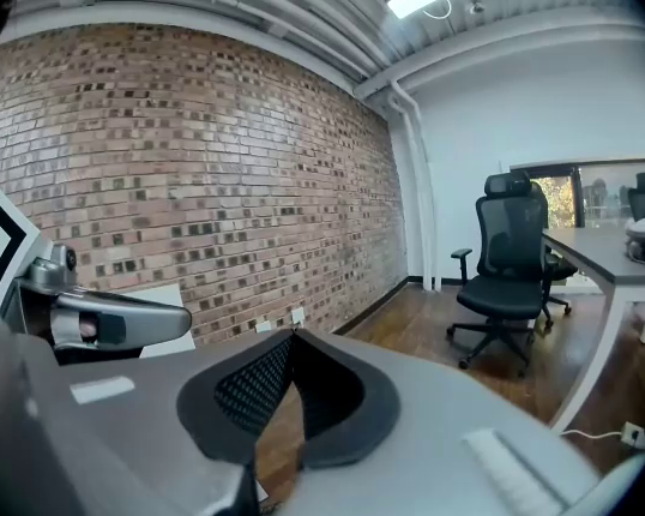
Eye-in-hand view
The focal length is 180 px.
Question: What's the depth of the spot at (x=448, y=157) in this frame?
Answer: about 1.66 m

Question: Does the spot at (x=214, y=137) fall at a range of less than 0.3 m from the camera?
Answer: no

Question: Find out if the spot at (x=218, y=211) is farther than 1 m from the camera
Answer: no

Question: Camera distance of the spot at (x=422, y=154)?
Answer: about 1.75 m

